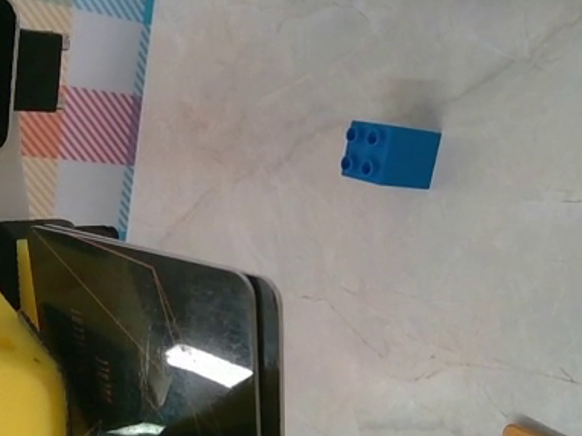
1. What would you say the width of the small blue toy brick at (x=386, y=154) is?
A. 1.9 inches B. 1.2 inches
B
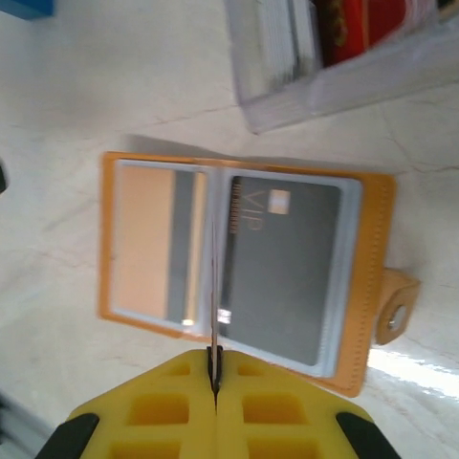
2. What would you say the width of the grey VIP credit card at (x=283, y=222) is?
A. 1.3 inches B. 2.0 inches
B
